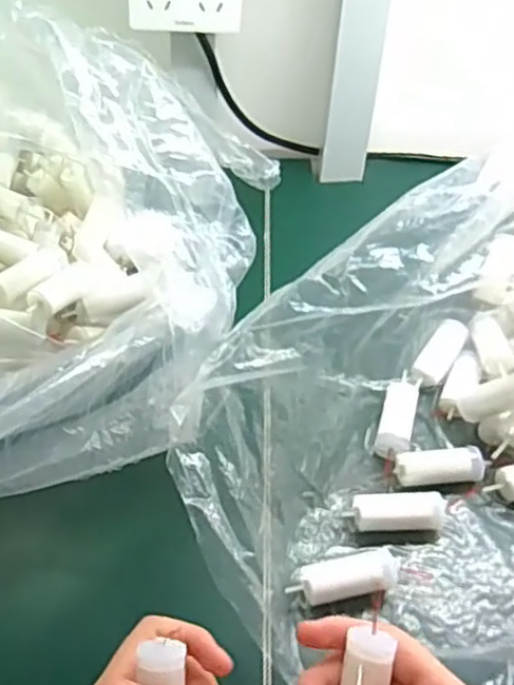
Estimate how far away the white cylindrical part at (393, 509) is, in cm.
41.7
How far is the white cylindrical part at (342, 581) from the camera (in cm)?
39.0
